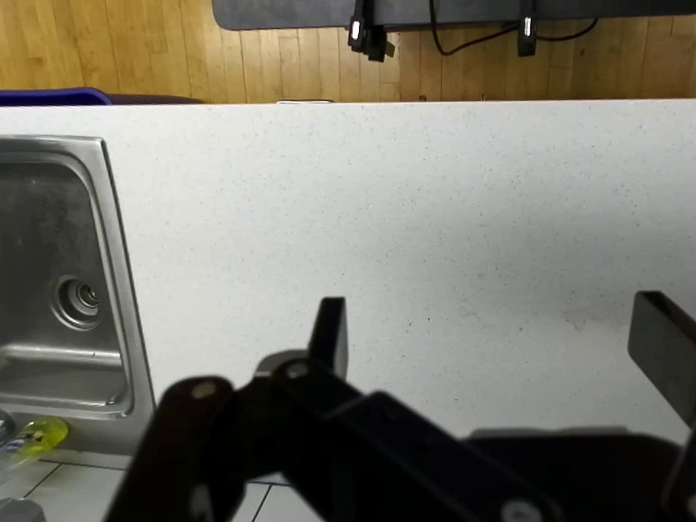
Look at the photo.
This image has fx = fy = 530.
**Compute the depth of the point at <319, 135> in camera coordinates. (in centimeters) Leave out the unit.**
70.4

**Where in the image can you see any table?**
<472, 239>

**What is the depth value of the point at <568, 262>? (in centimeters) Leave out the unit.**
68.3

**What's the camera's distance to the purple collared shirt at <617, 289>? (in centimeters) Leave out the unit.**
not visible

**What's the depth of the can at <401, 463> in this frame? (in centimeters) Leave out the unit.**
no can visible

